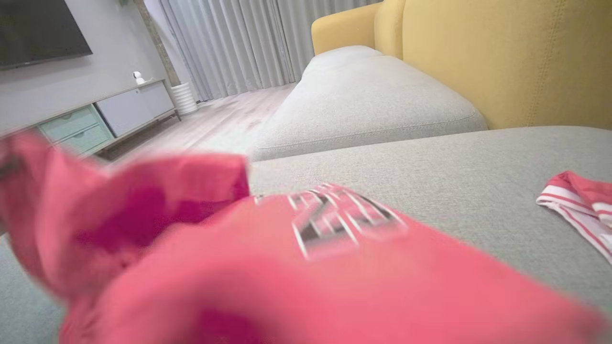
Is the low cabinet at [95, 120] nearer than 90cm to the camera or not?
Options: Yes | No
No
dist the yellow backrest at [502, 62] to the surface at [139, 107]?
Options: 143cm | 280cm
280cm
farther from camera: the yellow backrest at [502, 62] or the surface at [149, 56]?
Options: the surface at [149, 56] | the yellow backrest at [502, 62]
the surface at [149, 56]
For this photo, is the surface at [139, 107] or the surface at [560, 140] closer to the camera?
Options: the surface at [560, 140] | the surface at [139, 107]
the surface at [560, 140]
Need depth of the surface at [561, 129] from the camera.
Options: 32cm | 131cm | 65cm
32cm
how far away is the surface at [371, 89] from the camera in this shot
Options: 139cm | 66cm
66cm
